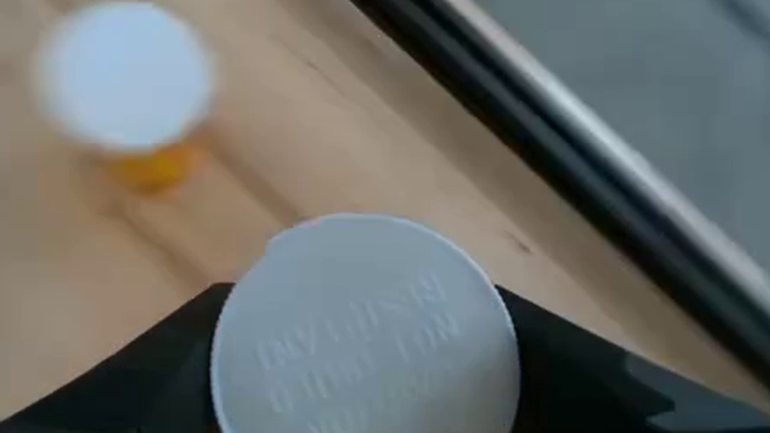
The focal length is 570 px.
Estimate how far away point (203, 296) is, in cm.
9.9
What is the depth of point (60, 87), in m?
0.155
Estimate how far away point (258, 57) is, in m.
0.238
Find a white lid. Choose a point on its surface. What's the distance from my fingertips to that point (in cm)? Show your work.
Where the fingertips would meet: pixel (362, 303), depth ≈ 10.9 cm
White lid: pixel (366, 372), depth ≈ 8.1 cm
Ahead = object depth − fingertip depth = 8.1 − 10.9 = -2.8 cm
Right of the fingertips ≈ -0.2 cm
Down from the fingertips ≈ 0.5 cm
Straight-line distance = √(ahead² + right² + down²) = √((-2.8)² + (-0.2)² + 0.5²) = 2.9 cm
